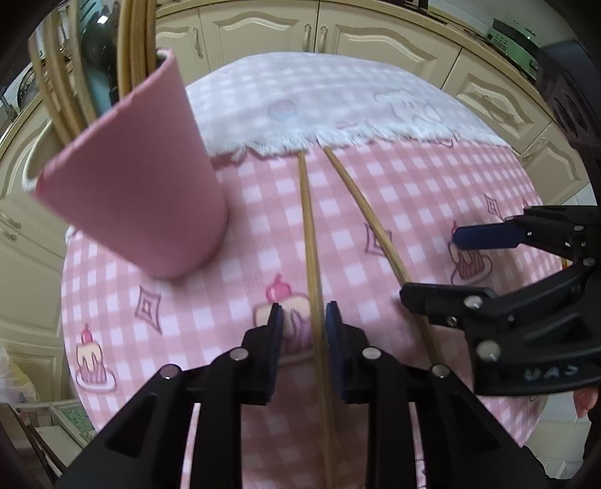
Q: Which is the more faraway one, the surface at <195, 110> or the surface at <431, 280>?
[1] the surface at <431, 280>
[2] the surface at <195, 110>
A: [2]
Q: please estimate depth for the surface at <369, 108>
[1] 0.090 m
[2] 0.192 m
A: [2]
Q: I'm trying to figure out if the surface at <233, 355> or the surface at <235, 137> is closer to the camera. Which?
[1] the surface at <235, 137>
[2] the surface at <233, 355>
A: [2]
Q: Let me know the depth of the surface at <278, 435>.
[1] 0.103 m
[2] 0.038 m
[3] 0.023 m
[4] 0.063 m
A: [1]
Q: How far from the camera would you say the surface at <227, 182> is?
[1] 0.156 m
[2] 0.250 m
[3] 0.098 m
A: [1]
